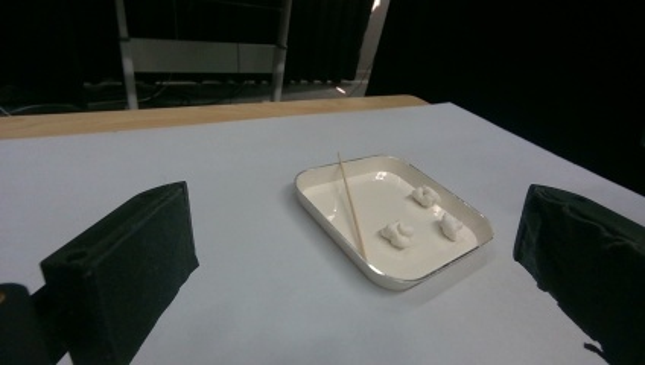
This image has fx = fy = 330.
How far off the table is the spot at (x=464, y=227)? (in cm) approx. 0.0 centimeters
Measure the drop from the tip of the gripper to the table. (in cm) approx. 12.3 centimeters
